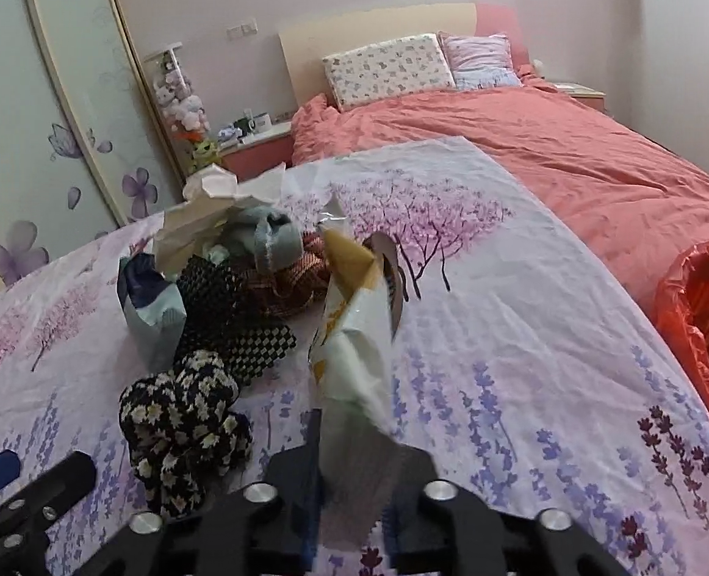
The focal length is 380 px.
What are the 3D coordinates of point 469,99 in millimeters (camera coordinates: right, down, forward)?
(567, -954, 1655)

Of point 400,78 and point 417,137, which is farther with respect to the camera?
point 400,78

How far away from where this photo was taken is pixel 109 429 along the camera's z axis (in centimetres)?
19.6

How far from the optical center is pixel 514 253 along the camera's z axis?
0.812ft

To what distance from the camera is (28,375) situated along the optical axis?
0.263 meters

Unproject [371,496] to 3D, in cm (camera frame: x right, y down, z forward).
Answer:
(0.4, 4.7, 7.6)

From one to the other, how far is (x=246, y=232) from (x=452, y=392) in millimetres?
155

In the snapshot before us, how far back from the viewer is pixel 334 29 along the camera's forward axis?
1.790m

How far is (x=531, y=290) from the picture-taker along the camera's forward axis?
21.7cm

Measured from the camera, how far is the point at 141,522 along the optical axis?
0.187 feet

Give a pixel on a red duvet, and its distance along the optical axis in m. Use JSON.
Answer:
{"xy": [566, 162], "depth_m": 0.974}

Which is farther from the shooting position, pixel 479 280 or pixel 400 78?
pixel 400 78

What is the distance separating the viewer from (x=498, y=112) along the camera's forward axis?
4.730 feet

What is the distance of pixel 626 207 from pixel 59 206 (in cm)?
183.8

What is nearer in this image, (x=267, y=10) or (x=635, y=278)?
(x=635, y=278)

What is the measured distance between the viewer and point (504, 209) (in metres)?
0.296

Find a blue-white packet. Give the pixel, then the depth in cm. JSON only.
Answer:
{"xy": [151, 308], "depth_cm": 20.6}

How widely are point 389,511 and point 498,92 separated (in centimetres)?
212.3

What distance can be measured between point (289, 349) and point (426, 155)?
30.6 cm
